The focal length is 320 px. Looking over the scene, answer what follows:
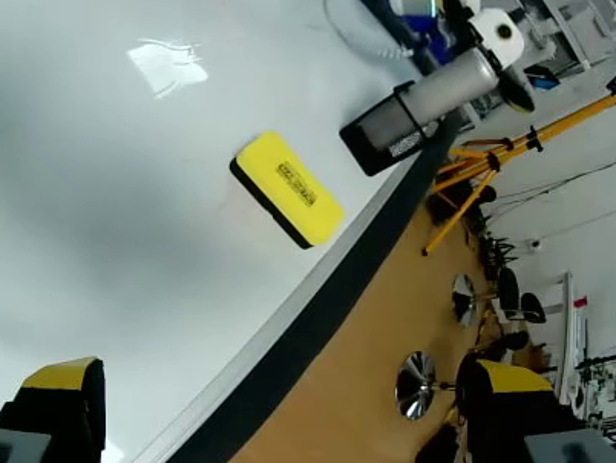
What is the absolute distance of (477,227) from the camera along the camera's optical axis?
7.854 feet

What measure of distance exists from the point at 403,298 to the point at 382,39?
131.3cm

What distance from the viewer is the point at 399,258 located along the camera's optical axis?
1676mm

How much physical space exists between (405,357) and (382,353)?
18.7cm

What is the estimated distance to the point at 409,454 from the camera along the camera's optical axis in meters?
1.361

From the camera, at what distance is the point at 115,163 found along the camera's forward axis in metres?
0.216

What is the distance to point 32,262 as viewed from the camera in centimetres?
15.9

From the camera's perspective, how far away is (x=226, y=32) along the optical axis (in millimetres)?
328

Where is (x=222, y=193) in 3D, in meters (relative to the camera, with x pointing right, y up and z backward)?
(-0.073, 0.032, -0.269)

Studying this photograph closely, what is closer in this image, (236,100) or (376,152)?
(236,100)

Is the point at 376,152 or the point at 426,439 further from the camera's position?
the point at 426,439

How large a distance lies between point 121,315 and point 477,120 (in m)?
2.115

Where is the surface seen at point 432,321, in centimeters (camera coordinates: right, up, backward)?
(73.3, -52.1, -173.9)

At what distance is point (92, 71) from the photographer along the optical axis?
0.709 feet

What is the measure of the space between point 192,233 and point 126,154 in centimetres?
8.5

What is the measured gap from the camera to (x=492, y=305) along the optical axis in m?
2.362

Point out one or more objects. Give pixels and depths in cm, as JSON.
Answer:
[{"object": "eraser", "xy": [288, 187], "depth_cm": 28.1}]

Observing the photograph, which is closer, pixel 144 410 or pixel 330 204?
pixel 144 410
